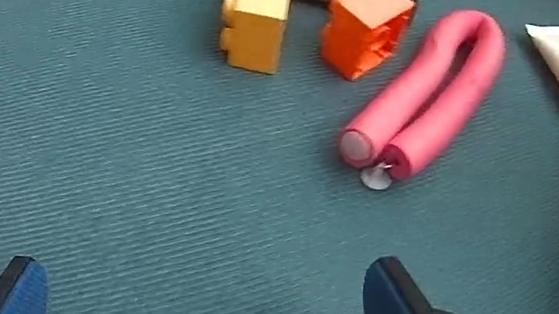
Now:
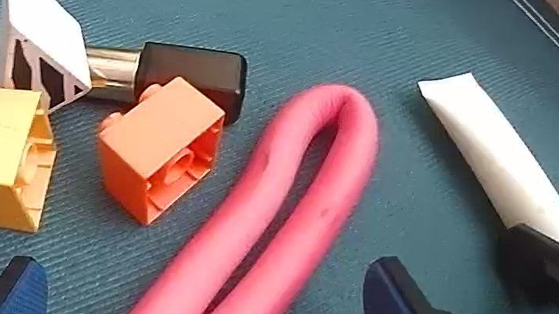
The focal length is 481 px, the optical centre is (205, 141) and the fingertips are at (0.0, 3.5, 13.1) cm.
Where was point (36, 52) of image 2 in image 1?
out of view
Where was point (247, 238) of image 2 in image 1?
[429, 86]
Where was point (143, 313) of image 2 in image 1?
[366, 116]
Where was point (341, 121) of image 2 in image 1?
[480, 33]
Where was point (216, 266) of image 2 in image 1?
[412, 96]
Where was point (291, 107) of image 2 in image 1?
[449, 18]
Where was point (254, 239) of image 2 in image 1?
[432, 88]
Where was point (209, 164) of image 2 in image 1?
[392, 48]
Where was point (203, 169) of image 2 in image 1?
[387, 52]
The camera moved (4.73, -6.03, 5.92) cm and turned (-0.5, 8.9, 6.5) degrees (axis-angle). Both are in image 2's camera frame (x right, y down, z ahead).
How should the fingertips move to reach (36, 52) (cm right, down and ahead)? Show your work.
Same point in image 1: out of view, so can't triangulate
Depth by eye ≈ 13.4 cm
Right of the camera ≈ -5.0 cm
Down from the camera ≈ -2.6 cm
Offset = (right, down, depth) − fingertips = (-5.0, -2.6, 13.4) − (0.0, 3.5, 13.1) = (-5.0, -6.1, 0.3) cm
Would closing now pinch that exact spot? no
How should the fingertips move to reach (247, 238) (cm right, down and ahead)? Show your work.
Same point in image 1: (429, 86)
Lens distortion: significant, but it mostly cancels in the depth
Without the rotation = (429, 86) rotated by (0.5, -8.9, -6.5) degrees = (337, 65)
Disparity in y = 65 − 238 = -173 px
Pixels from centre = 65 − 141 = -76 px
Depth = (focal length × move down − pixels from centre × move ahead) / disparity = (481 × (-6.03) − (-76) × 5.92) / (-173) = (-2900.43 − (-449.92)) / (-173) = -2450.51 / (-173) = 14.2 cm
Right of the camera = (x − centre x) × depth / focal length = (247 − 205) × 14.2 / 481 = 1.2 cm
Down from the camera = (y − centre y) × depth / focal length = (238 − 141) × 14.2 / 481 = 2.9 cm
Offset = (right, down, depth) − fingertips = (1.2, 2.9, 14.2) − (0.0, 3.5, 13.1) = (1.2, -0.6, 1.1) cm
Would closing now pinch that exact spot? maybe
